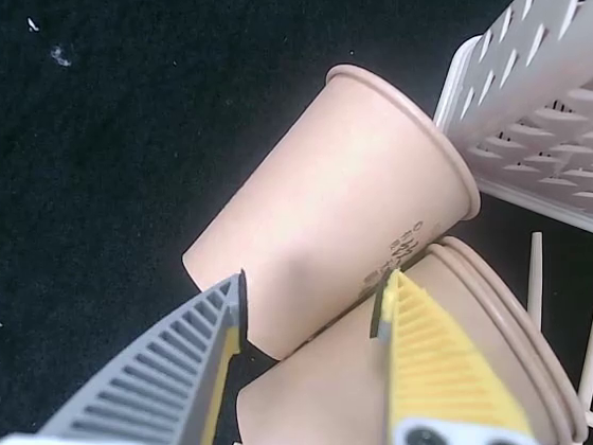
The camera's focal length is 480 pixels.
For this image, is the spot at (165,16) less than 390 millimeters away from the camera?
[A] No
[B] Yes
[B]
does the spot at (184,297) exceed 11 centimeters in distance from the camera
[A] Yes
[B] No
[A]
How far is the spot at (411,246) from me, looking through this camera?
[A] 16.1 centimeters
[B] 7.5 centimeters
[A]
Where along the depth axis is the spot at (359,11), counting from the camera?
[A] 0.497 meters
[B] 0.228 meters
[B]
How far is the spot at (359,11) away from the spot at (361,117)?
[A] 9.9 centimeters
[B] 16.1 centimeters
[A]
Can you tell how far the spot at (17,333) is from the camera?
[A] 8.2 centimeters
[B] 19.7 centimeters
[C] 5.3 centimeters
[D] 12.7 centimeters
[B]
